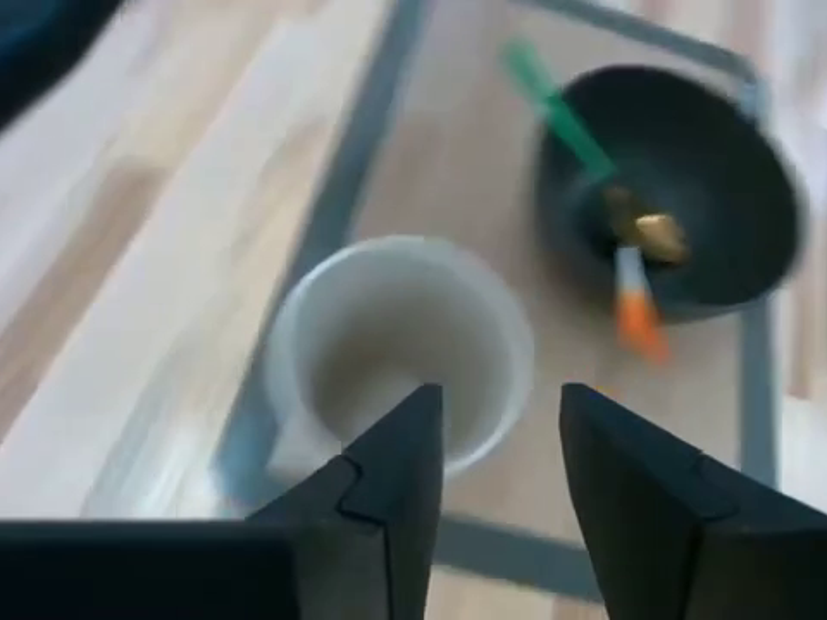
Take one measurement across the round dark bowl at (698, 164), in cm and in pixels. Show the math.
Actual size ~ 15.3 cm
Edge pixels: (538, 158), (800, 234)
Apparent size = sqrt((800 - 538)**2 + (234 - 158)**2) = 273 px
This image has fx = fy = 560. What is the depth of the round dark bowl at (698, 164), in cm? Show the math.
Depth = focal length * actual size / apparent size = 560 * 15.3 / 273 = 31.4 cm
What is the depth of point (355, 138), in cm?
35.5
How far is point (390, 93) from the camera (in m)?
0.376
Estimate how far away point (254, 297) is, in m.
0.301
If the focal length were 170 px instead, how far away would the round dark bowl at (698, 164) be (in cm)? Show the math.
Depth = focal length * actual size / apparent size = 170 * 15.3 / 273 = 9.5 cm
